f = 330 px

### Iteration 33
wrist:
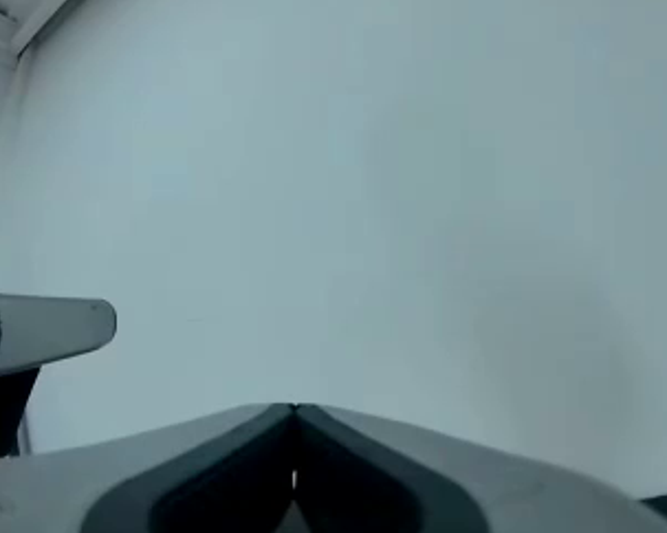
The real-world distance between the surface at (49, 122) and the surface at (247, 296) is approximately 142.6 cm.

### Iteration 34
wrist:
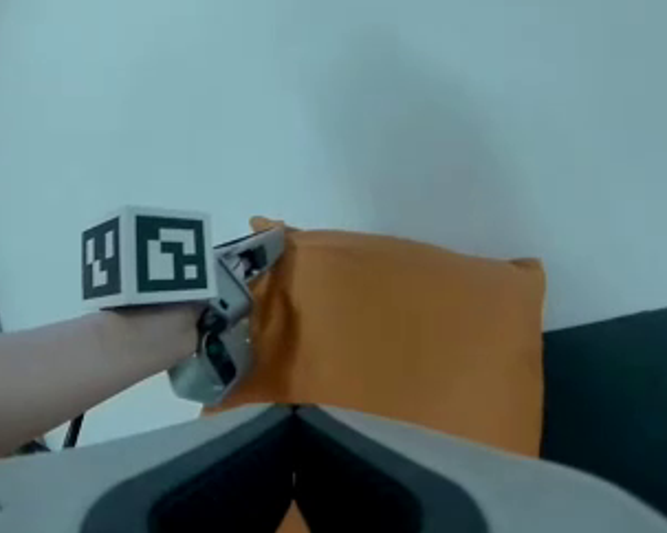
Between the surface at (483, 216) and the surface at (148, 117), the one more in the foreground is the surface at (483, 216).
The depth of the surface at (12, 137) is 73.5 cm.
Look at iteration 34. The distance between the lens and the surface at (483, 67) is 38.6 cm.
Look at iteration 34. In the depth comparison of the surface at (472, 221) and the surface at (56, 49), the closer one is the surface at (472, 221).
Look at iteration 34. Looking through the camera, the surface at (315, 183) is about 48.9 cm away.
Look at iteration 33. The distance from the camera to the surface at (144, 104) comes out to 86.8 cm.
